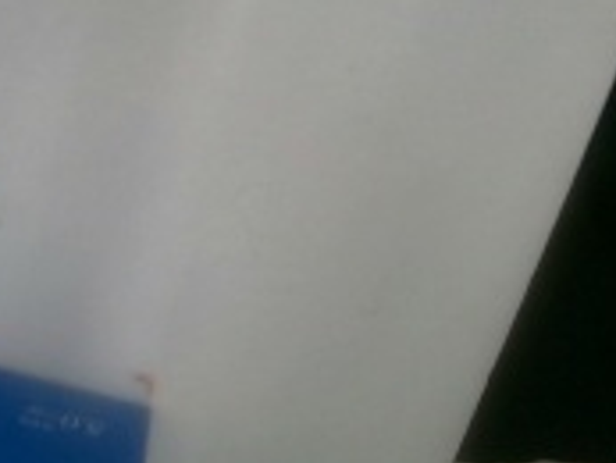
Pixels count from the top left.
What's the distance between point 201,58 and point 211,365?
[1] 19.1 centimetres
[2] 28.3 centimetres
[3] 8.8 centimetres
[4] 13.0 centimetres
4
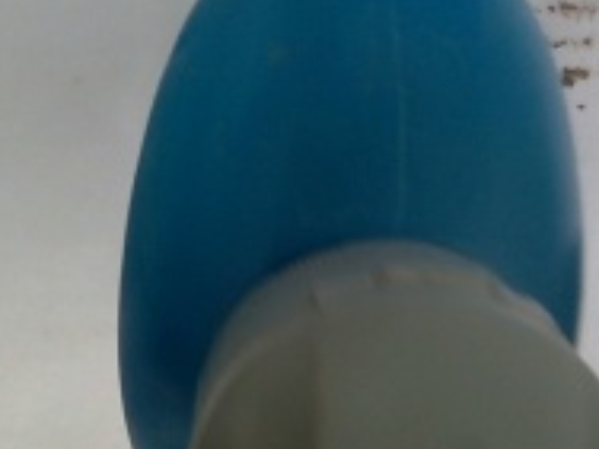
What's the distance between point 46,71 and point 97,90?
1.8 centimetres
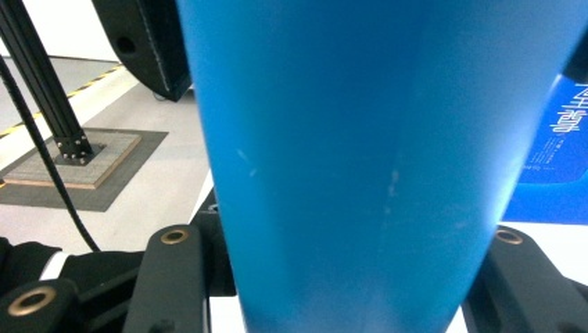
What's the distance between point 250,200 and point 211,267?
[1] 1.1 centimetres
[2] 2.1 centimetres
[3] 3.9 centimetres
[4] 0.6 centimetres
3
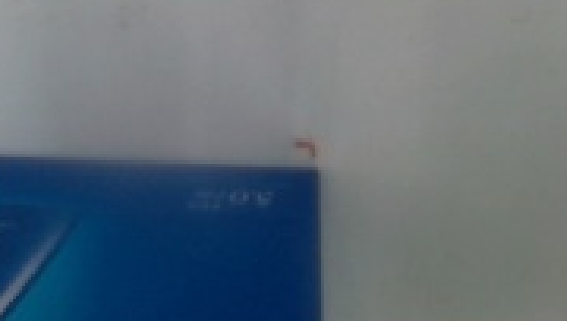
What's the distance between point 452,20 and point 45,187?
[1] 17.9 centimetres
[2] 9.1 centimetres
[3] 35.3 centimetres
1
